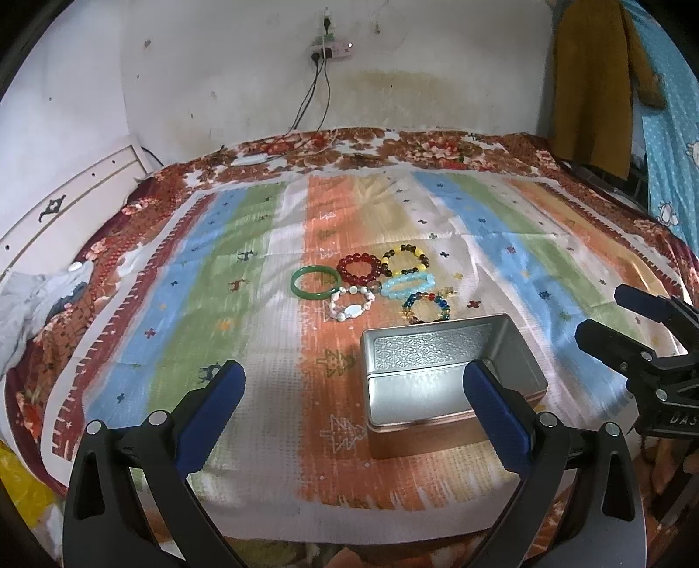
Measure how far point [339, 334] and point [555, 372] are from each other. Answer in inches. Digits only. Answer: 10
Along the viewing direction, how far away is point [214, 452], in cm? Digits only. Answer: 19
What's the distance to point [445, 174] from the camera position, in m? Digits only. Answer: 0.75
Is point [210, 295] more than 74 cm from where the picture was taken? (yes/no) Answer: No
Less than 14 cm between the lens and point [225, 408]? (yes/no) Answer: Yes
